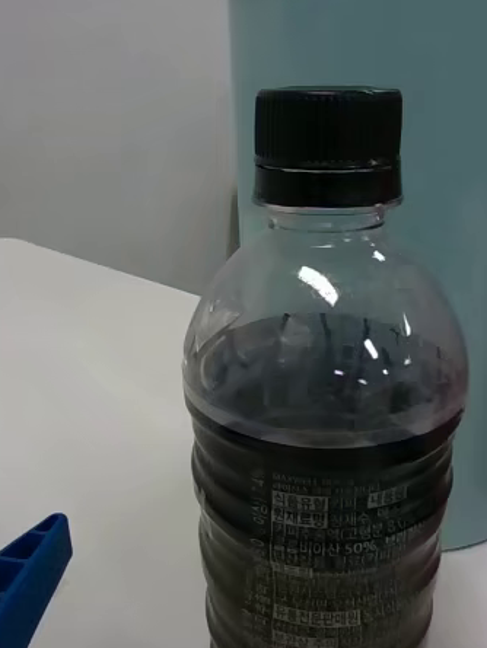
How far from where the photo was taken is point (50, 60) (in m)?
1.30

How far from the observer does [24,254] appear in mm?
685

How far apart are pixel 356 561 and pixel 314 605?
17mm

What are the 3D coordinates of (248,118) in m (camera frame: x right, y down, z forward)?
(0.002, -0.073, 0.211)

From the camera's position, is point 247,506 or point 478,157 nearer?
point 247,506

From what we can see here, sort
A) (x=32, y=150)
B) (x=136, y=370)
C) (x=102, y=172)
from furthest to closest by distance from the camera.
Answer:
(x=102, y=172), (x=32, y=150), (x=136, y=370)

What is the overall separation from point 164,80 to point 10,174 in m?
0.48

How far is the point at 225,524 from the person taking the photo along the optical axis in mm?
132

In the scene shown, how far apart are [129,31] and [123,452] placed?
135.9cm

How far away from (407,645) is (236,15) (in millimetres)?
206

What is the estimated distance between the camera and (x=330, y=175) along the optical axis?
4.36 inches

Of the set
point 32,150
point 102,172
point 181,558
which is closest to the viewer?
point 181,558

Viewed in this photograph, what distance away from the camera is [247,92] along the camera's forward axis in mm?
207

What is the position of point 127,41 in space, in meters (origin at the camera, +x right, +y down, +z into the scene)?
(-0.274, -0.673, 1.423)

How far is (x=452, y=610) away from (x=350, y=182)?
0.585ft

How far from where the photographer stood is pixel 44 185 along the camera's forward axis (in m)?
1.36

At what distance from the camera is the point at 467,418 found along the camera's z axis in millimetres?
207

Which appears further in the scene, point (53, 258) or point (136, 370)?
point (53, 258)

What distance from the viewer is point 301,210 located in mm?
115

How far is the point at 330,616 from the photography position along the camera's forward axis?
129mm

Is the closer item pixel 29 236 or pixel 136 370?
pixel 136 370

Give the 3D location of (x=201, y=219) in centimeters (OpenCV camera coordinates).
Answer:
(-12.2, -31.2, 175.3)

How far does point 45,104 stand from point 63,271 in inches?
33.62
